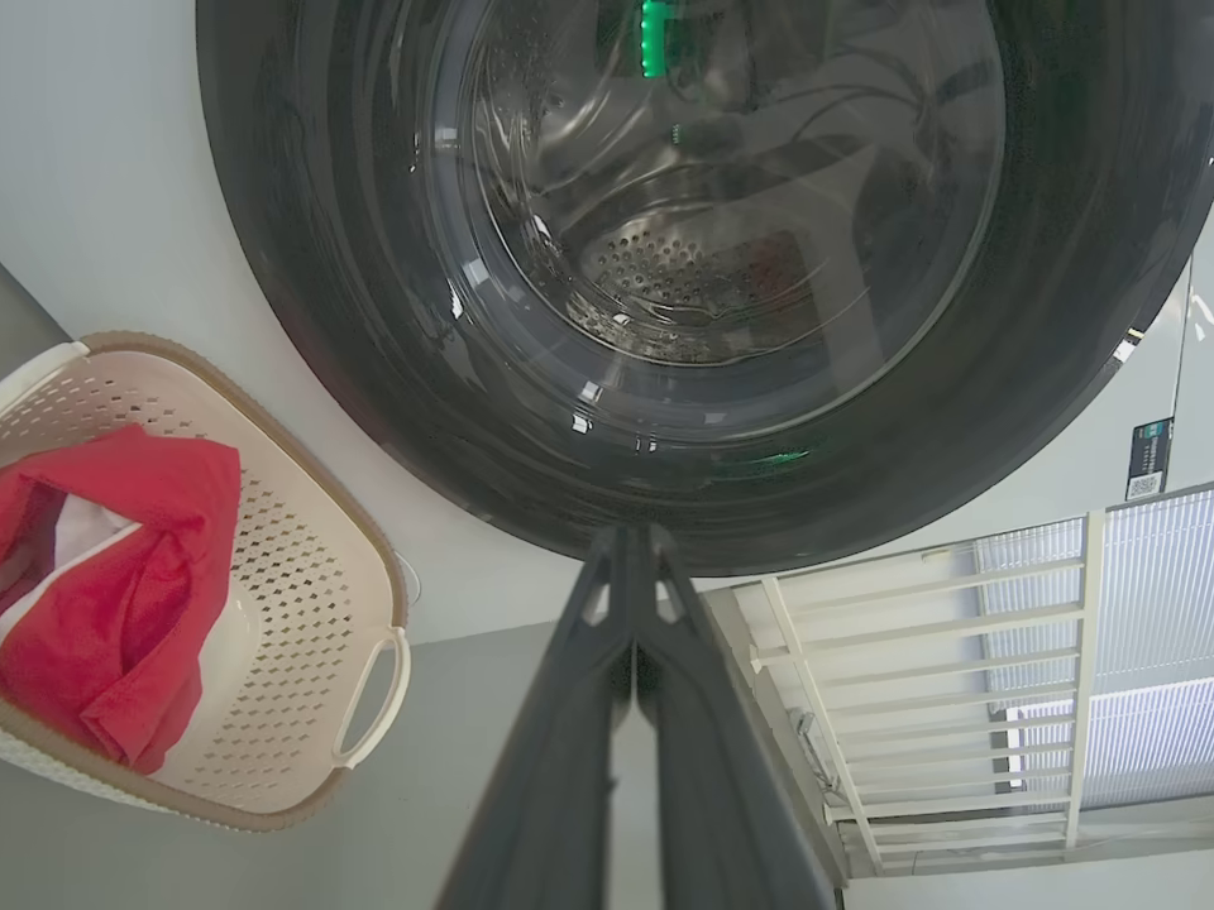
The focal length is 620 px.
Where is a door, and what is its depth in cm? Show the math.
Location: (328, 316)
Endpoints: (262, 288), (1170, 288)
Span in pixels = 1170 - 262 = 908 px
True span ≈ 49.2 cm
Depth = focal length × true span / span in pixels = 620 × 49.2 / 908 = 33.6 cm
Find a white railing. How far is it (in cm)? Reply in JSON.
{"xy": [959, 657], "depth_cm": 194.8}
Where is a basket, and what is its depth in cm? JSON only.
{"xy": [367, 556], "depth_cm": 51.4}
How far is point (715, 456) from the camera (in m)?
0.420
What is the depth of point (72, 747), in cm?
28.7
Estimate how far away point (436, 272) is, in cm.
37.7
